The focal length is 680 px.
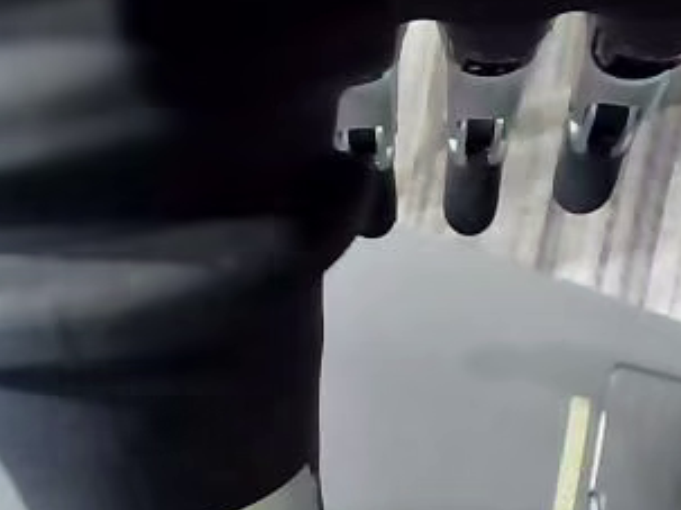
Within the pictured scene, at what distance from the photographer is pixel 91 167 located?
1.74 inches

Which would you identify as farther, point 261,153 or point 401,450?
point 401,450

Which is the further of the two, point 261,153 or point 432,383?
point 432,383

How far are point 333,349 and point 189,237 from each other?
7.31 inches

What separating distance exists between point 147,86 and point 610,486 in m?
0.316

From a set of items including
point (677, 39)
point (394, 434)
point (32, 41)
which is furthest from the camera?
point (394, 434)

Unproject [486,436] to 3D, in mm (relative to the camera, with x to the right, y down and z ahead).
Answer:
(59, 73, 262)

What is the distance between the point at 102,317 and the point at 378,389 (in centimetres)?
20.0

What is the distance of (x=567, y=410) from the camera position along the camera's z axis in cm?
28.7

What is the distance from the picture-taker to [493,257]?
0.270m

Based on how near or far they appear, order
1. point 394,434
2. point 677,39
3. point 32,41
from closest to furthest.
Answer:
1. point 32,41
2. point 677,39
3. point 394,434

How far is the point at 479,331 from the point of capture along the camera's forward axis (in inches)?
10.36

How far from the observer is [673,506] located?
0.325 meters

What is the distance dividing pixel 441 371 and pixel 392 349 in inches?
0.97

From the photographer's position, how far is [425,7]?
0.070m

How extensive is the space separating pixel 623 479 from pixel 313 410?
0.981ft

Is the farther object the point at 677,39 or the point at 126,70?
the point at 677,39

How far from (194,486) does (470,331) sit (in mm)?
220

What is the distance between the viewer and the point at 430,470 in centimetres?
24.7

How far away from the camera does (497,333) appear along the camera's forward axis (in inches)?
10.56

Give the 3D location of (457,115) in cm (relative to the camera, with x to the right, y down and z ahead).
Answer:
(2.5, -2.9, 15.1)

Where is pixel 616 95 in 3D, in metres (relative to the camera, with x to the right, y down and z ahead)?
(0.052, -0.029, 0.130)

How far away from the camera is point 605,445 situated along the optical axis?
0.299 meters
